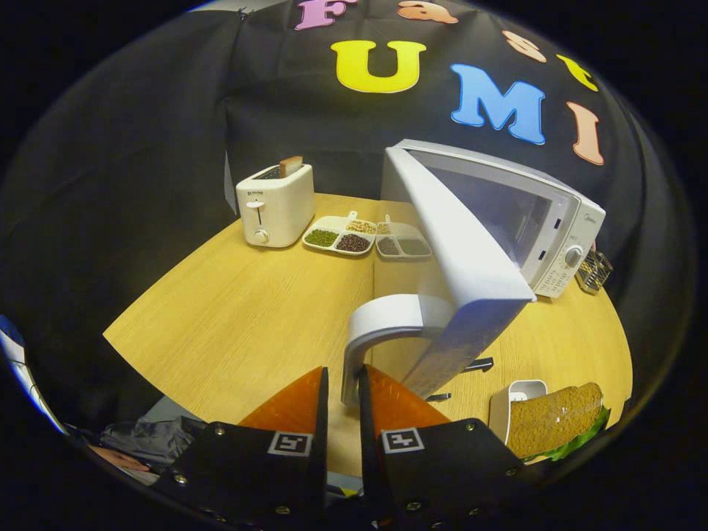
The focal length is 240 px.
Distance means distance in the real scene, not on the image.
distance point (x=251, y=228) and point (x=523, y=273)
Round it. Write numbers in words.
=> Fifty-six centimetres
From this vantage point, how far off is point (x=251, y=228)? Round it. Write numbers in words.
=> Forty-seven centimetres
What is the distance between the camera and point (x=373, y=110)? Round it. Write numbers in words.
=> Sixty-three centimetres
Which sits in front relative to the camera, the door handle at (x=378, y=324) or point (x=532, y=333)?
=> The door handle at (x=378, y=324)
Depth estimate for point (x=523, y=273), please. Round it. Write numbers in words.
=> Thirty-nine centimetres
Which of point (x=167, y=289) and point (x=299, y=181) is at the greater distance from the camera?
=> Point (x=299, y=181)
